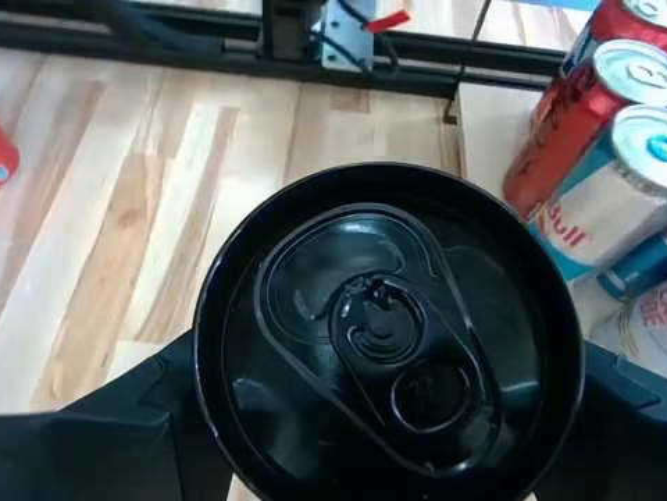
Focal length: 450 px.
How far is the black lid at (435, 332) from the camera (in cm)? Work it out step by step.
Actual size ≈ 6.3 cm
Edge pixels: (195, 332), (578, 332)
Size in the image = 578 − 195 = 383 px
Distance from the camera = focal length × actual size ÷ size in the image = 450 × 6.3 ÷ 383 = 7.4 cm
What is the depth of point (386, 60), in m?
0.464
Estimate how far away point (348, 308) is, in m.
0.076
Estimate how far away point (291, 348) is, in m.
0.075
